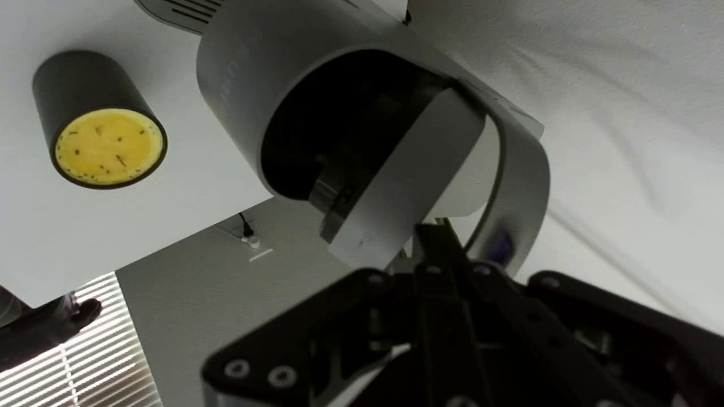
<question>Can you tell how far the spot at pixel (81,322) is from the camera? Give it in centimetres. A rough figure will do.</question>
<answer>About 100cm.</answer>
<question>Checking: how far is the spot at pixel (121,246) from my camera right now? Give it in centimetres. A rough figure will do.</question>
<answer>About 59cm.</answer>
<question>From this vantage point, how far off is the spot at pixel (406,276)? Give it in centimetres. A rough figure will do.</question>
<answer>About 13cm.</answer>
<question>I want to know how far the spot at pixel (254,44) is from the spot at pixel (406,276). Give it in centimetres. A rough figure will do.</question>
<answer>About 16cm.</answer>
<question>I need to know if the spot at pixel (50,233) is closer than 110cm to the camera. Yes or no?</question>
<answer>Yes.</answer>
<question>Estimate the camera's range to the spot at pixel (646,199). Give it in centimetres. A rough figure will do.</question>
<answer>About 61cm.</answer>
